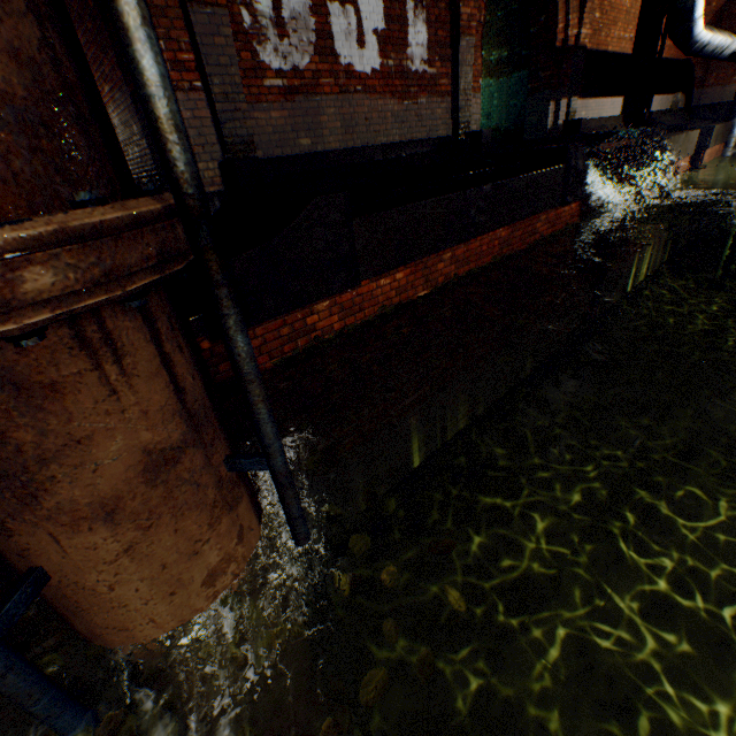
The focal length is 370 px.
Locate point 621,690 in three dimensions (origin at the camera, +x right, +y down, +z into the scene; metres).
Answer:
(2.98, 3.79, 4.32)

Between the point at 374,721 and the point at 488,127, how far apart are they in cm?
1461

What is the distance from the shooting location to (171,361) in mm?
1408

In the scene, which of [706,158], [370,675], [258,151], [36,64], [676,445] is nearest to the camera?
[36,64]

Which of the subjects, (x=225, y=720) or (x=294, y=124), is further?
(x=294, y=124)

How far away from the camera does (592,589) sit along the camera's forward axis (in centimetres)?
532

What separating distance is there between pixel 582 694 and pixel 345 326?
5.17 metres

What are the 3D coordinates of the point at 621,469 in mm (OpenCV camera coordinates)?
(4770, 1914, 6922)

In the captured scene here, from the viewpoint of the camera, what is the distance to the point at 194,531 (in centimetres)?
160

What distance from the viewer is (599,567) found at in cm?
555

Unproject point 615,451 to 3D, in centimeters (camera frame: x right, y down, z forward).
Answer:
(492, 165, 730)

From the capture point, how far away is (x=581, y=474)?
271 inches

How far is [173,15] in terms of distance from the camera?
13.6 feet

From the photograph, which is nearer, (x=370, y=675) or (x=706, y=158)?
(x=370, y=675)

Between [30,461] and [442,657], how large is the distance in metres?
5.31

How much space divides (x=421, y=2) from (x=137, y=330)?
8.09 metres

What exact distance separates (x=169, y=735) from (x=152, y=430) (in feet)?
3.77

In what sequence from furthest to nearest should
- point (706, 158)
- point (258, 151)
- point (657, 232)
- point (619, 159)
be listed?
point (706, 158) → point (657, 232) → point (619, 159) → point (258, 151)

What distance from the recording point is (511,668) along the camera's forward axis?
4.62 metres

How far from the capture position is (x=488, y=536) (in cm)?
594

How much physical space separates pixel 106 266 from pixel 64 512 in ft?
2.84

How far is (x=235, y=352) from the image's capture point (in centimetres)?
138
